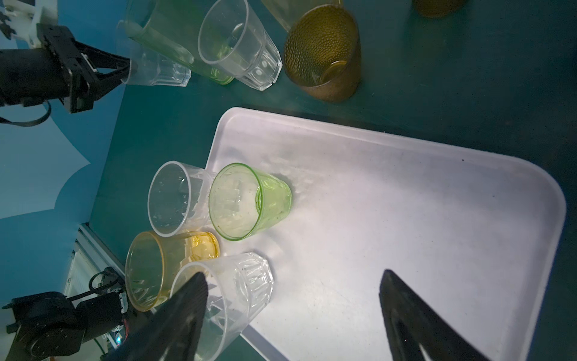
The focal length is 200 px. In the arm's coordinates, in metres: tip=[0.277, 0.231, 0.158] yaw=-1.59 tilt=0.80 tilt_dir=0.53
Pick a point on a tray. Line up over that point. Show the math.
Tray: pixel (453, 216)
Going straight down, the gripper lands at: (352, 246)
Offset right in the image ≈ 0.091 m
Offset up in the image ≈ 0.032 m
Image right, in the arm's axes = (cos(yaw), sin(yaw)) = (cos(-1.59), sin(-1.59)) = (-0.019, -1.000)
Image up, in the arm's axes = (-sin(yaw), cos(yaw)) = (1.000, -0.019)
Move = offset right * image right + offset up * image up = 0.091 * (-0.019, -1.000) + 0.032 * (1.000, -0.019) = (0.030, -0.092) m
Goal = tip + move = (0.277, 0.231) + (0.030, -0.092) = (0.307, 0.139) m
Length of the move = sqrt(0.030^2 + (-0.092)^2) = 0.097 m
Already lined up (within 0.02 m)? 0.097 >= 0.02, so no
